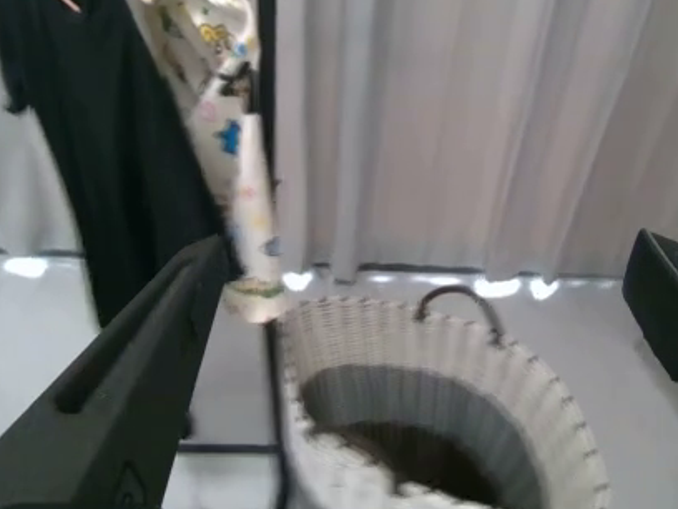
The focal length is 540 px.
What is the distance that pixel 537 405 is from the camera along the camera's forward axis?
807mm

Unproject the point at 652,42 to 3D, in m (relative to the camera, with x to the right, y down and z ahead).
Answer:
(0.816, -0.553, 1.329)

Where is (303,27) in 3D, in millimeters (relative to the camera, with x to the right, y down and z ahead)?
(-79, -526, 1264)

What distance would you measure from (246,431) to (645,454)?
932 millimetres

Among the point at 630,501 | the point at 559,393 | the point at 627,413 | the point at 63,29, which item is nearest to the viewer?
the point at 63,29

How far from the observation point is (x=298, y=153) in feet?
4.768

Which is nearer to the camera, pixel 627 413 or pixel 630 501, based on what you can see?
pixel 630 501

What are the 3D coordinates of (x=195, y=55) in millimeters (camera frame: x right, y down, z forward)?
(-135, -189, 528)

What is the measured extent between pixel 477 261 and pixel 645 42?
78.1 cm

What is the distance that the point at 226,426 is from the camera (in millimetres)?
1216

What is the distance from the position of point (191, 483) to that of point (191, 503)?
0.043 meters

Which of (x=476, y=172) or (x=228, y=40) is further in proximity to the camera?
(x=476, y=172)

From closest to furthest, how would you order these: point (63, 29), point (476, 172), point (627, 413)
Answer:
point (63, 29) → point (627, 413) → point (476, 172)

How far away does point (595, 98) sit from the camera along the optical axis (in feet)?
4.593

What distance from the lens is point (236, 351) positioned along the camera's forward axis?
1394 millimetres

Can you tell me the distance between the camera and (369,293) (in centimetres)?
163.9

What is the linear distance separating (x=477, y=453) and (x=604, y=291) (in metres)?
1.001

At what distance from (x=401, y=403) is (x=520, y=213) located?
0.851 m

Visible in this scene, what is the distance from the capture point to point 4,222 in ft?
5.194

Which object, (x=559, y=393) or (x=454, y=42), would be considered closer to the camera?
(x=559, y=393)

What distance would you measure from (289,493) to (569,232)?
1.116 metres

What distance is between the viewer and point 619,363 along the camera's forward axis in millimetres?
1444

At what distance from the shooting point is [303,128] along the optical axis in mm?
1409
